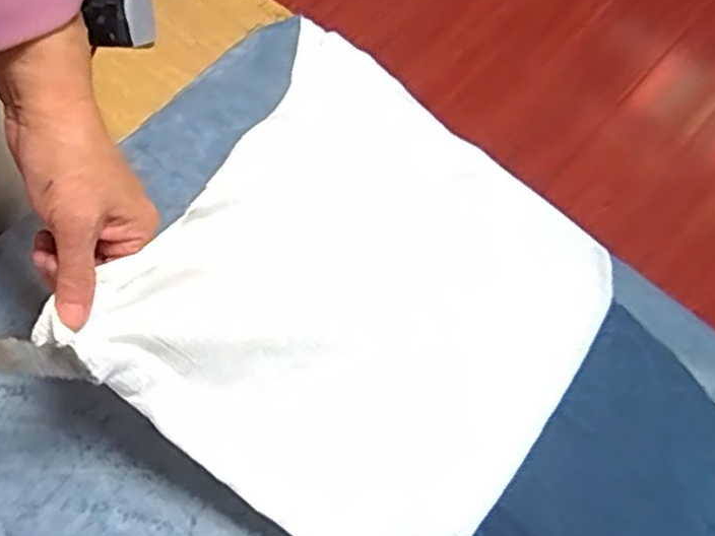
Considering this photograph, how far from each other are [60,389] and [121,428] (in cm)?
5.3

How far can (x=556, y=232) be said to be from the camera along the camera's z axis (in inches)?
24.22

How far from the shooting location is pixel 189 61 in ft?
4.627

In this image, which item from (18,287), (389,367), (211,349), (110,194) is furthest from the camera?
(18,287)

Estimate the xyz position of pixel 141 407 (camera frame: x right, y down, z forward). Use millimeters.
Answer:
(-127, 82, 419)

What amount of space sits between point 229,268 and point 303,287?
50 millimetres

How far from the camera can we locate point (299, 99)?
62.2 centimetres

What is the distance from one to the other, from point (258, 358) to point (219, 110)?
26.1 cm

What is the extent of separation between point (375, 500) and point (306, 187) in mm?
218

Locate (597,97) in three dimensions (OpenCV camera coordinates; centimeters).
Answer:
(73.7, -52.8, 249.7)

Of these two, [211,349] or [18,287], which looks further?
[18,287]

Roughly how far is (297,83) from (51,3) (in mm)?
309

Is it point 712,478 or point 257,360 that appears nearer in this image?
point 257,360

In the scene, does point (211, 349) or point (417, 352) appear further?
point (417, 352)

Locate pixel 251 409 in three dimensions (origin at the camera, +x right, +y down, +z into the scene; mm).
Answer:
(-67, 89, 457)

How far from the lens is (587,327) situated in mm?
542

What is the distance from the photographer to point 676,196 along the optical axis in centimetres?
252.1

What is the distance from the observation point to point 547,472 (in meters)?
0.493

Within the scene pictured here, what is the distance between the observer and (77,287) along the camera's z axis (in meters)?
0.382

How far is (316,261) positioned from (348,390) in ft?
0.281

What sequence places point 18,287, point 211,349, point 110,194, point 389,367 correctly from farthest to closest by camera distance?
point 18,287
point 389,367
point 211,349
point 110,194

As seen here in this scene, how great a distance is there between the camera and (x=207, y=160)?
60.1 centimetres

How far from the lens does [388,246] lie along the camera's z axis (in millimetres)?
532
